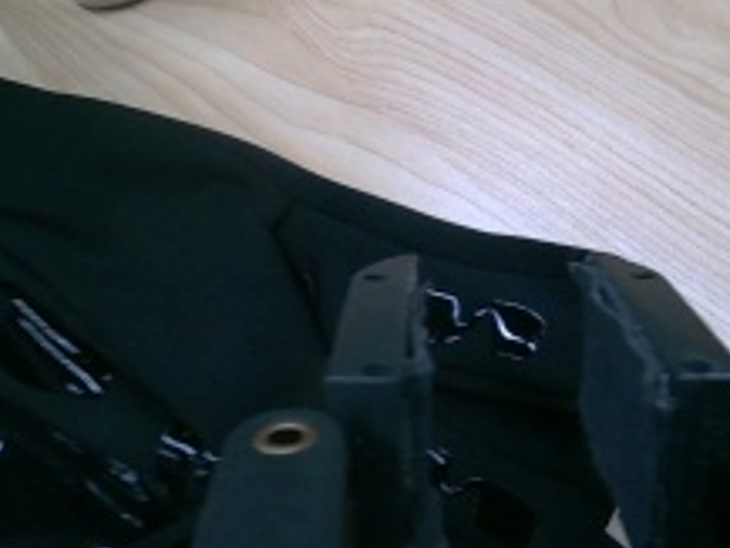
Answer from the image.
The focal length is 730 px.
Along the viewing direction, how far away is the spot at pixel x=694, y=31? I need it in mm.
239 mm.
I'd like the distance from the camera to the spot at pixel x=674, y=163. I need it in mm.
212 mm.
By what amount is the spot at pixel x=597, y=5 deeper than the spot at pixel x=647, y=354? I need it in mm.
181 mm.
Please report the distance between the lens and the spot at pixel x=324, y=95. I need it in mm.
265 mm.
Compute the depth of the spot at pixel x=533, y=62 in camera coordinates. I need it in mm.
249 mm.
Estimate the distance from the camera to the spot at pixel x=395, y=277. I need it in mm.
98 mm.
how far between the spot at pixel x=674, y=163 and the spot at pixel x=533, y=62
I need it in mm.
65 mm.
